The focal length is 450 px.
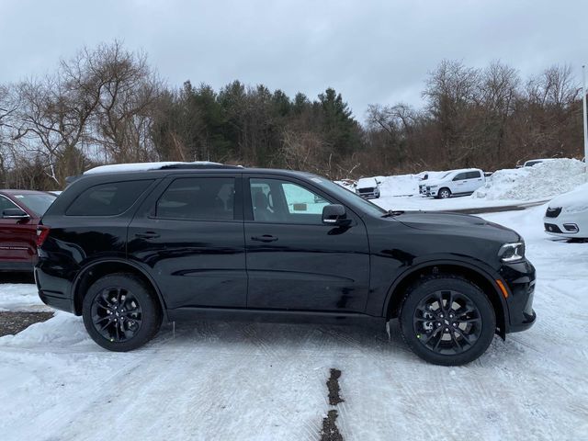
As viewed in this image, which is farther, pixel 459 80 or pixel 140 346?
pixel 459 80

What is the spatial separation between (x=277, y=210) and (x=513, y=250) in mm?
2091

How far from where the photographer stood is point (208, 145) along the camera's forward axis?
165ft

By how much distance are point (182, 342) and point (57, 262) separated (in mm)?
1458

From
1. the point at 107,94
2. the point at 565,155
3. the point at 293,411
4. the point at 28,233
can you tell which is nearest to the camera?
the point at 293,411

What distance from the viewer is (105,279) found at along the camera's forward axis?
4363mm

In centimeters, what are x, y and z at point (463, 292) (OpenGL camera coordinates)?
(144, -61, -385)

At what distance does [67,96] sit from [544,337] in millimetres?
36863

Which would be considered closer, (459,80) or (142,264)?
(142,264)

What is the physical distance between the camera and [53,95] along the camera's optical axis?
3462 cm

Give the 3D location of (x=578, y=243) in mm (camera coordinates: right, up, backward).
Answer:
(5468, -451, -8734)

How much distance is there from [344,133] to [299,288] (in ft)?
183

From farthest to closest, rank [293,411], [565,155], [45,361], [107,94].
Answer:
[565,155], [107,94], [45,361], [293,411]

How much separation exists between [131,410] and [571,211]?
8.33 metres

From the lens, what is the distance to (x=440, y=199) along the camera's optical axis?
27469 mm

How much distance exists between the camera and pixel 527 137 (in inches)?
1699

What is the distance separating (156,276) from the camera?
4266 millimetres

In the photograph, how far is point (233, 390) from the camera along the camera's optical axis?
3.55 meters

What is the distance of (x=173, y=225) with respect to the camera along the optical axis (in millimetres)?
4281

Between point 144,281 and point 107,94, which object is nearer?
point 144,281

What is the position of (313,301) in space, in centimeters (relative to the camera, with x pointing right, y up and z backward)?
(18, -72, -405)

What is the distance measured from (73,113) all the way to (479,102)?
39224 millimetres

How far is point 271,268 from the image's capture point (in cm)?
408
